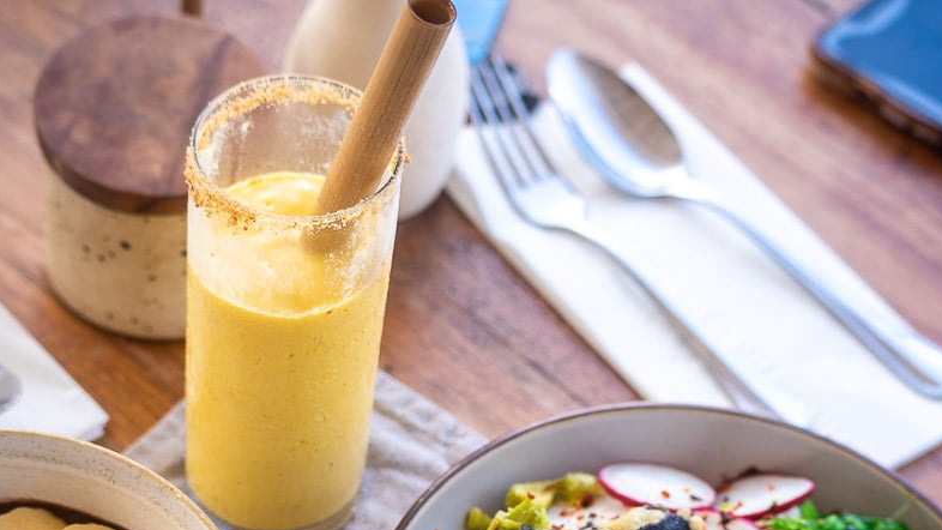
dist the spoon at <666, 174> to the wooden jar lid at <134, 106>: 20 centimetres.
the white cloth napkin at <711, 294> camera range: 67 centimetres.
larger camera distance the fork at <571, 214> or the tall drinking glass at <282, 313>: The fork.
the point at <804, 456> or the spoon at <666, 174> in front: The point at <804, 456>.
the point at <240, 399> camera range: 55 centimetres.
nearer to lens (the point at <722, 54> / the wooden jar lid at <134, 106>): The wooden jar lid at <134, 106>.
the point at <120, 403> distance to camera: 61 centimetres.
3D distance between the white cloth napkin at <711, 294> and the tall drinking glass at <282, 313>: 21 centimetres.
